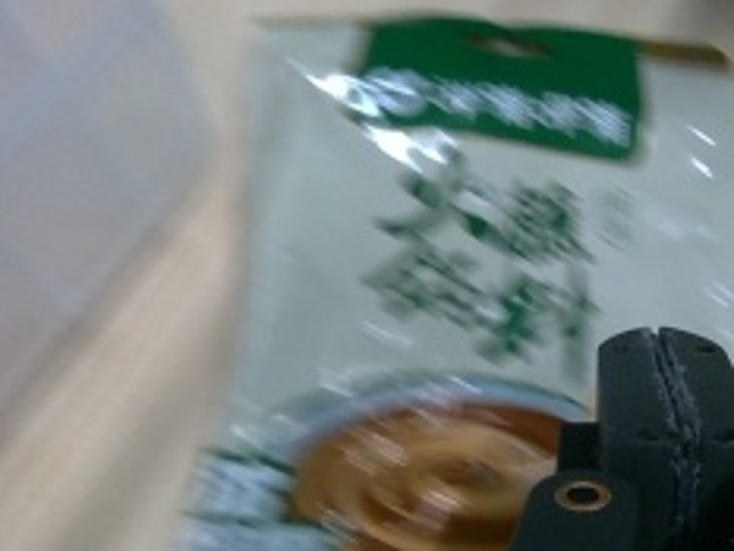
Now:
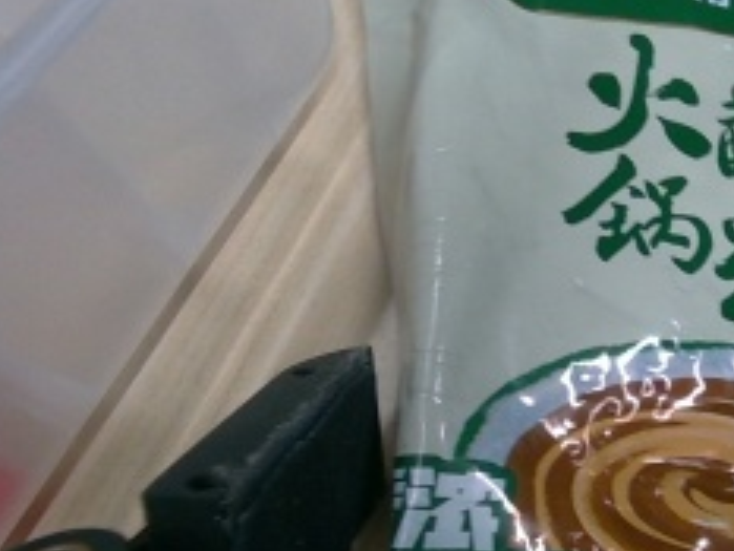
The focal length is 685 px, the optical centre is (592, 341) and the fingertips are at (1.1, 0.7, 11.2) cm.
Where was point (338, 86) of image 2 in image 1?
[214, 185]
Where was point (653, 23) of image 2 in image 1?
[463, 139]
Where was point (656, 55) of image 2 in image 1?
[462, 163]
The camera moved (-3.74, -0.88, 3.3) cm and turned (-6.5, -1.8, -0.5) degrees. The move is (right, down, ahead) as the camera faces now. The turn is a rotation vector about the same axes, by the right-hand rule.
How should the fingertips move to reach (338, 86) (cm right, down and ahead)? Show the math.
In image 1: (214, 185)
Lens distortion: small
Without the rotation = (214, 185) rotated by (6.5, 1.8, 0.5) degrees = (231, 101)
Shift in x = 231 - 338 = -107 px
Pixels from centre = 231 - 592 = -361 px
Depth = (focal length * move right - pixels from centre * move ahead) / shift = (685 * (-3.74) - (-361) * 3.3) / (-107) = (-2561.9 - (-1191.3)) / (-107) = -1370.6 / (-107) = 12.8 cm
Right of the camera = (x - centre x) * depth / focal length = (338 - 592) * 12.8 / 685 = -4.7 cm
Down from the camera = (y - centre y) * depth / focal length = (86 - 341) * 12.8 / 685 = -4.8 cm
From the fingertips = (right, down, depth) - fingertips = (-4.7, -4.8, 12.8) - (1.1, 0.7, 11.2) = (-5.8, -5.5, 1.6) cm
Between the fingers? no
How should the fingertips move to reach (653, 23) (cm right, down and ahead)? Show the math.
In image 1: (463, 139)
Lens distortion: small
Without the rotation = (463, 139) rotated by (6.5, 1.8, 0.5) degrees = (482, 52)
Shift in x = 482 - 653 = -171 px
Pixels from centre = 482 - 592 = -110 px
Depth = (focal length * move right - pixels from centre * move ahead) / shift = (685 * (-3.74) - (-110) * 3.3) / (-171) = (-2561.9 - (-363)) / (-171) = -2198.9 / (-171) = 12.9 cm
Right of the camera = (x - centre x) * depth / focal length = (653 - 592) * 12.9 / 685 = 1.1 cm
Down from the camera = (y - centre y) * depth / focal length = (23 - 341) * 12.9 / 685 = -6.0 cm
From the fingertips = (right, down, depth) - fingertips = (1.1, -6.0, 12.9) - (1.1, 0.7, 11.2) = (0.0, -6.7, 1.7) cm
Between the fingers? no
